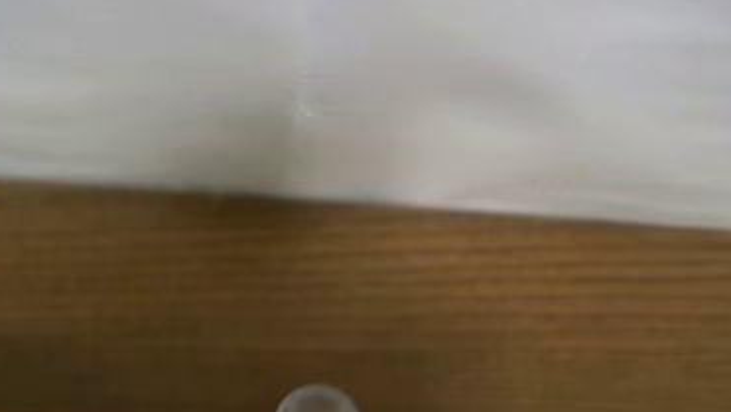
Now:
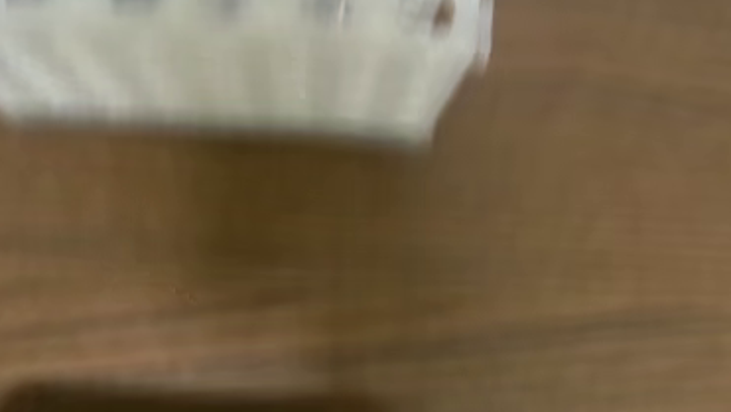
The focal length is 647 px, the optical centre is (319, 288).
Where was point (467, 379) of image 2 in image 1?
out of view
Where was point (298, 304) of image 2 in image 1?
out of view
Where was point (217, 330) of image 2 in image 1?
out of view
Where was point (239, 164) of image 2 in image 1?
out of view
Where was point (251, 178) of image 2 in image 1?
out of view
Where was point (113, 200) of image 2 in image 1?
out of view
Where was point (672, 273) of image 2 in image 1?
out of view
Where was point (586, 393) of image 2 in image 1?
out of view
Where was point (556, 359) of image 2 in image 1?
out of view
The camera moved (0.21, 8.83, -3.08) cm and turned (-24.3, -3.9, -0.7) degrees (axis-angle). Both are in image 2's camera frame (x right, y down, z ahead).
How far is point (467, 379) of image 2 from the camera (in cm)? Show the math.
In image 1: out of view, so can't triangulate
Depth by eye ≈ 27.4 cm
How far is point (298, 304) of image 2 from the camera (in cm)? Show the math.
In image 1: out of view, so can't triangulate
Depth by eye ≈ 27.5 cm
